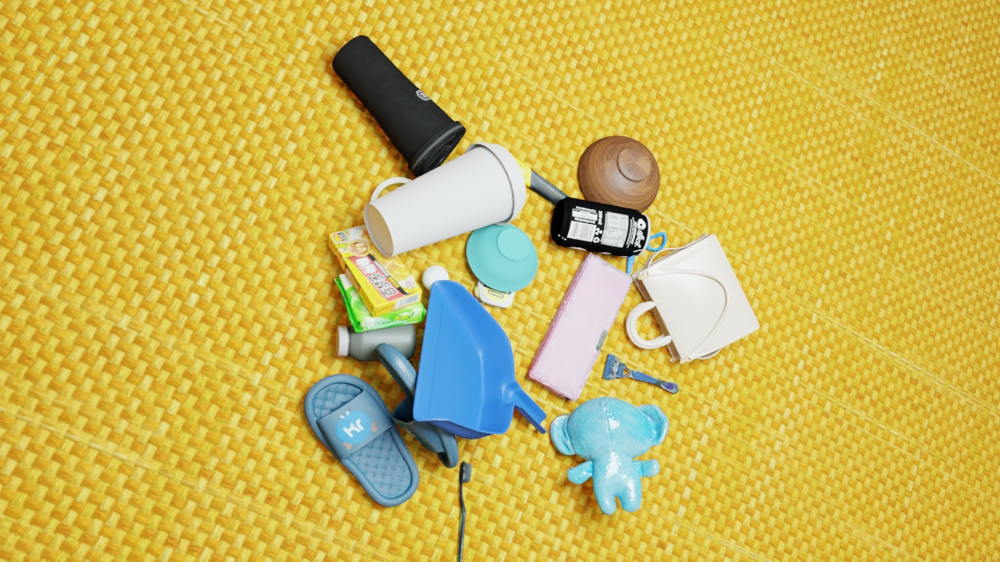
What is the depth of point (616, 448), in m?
1.043
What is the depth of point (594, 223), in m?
1.120
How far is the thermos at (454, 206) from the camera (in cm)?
105.3
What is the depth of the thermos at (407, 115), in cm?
108.6
